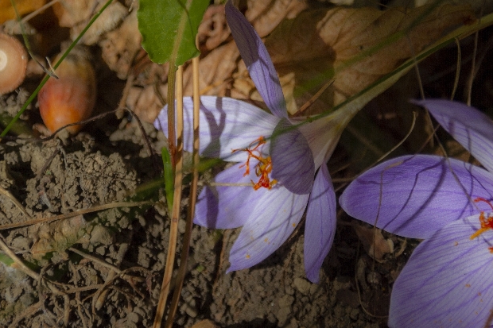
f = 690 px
Give the 3D distance separating the pale dried stalk at pixel (x=172, y=229) and the acorn at pixel (x=68, y=94). Give it in cm. Round it. Say it as you would aloud.
=> Five centimetres
is the acorn at pixel (x=68, y=94) further away than 40 centimetres from cam
(yes/no)
=> No
Estimate the true distance between the surface at (x=130, y=125) and the surface at (x=299, y=153). Give it in cm. Round it. Say it as you would aloud.
=> Six centimetres
